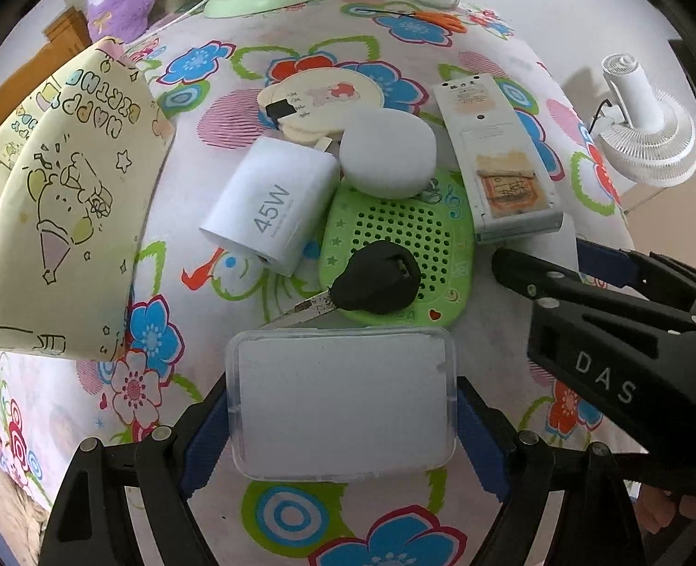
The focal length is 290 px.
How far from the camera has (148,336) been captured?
0.122 metres

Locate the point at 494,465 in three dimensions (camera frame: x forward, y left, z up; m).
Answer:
(0.061, -0.042, -0.052)

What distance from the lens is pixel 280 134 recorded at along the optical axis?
0.155 metres

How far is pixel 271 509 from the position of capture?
0.104 meters

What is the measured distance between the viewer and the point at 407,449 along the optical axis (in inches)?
3.43

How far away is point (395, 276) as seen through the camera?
119 mm

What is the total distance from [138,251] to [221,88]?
0.455 ft

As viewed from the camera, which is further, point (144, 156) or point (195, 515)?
point (144, 156)

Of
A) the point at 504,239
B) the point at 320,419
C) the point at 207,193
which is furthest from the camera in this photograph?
the point at 207,193

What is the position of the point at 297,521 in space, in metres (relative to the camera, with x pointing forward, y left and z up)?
(0.103, 0.025, -0.118)

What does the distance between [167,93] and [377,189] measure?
21.2 cm

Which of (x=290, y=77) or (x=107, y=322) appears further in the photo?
(x=290, y=77)

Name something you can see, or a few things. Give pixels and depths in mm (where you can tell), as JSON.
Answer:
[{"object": "purple plush", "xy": [115, 2]}, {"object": "black-headed key", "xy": [372, 282], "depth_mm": 118}, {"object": "white remote", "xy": [493, 155], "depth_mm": 115}, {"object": "white fan", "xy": [641, 122]}, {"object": "green perforated speaker", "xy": [445, 241], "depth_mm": 132}, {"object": "white rounded case", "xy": [386, 152], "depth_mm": 123}]

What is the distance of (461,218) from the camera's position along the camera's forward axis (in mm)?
135

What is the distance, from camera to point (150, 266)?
13.0 centimetres

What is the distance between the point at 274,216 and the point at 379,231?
0.158 feet

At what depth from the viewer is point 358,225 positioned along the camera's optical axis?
0.430 feet

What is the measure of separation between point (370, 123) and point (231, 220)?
0.082 metres
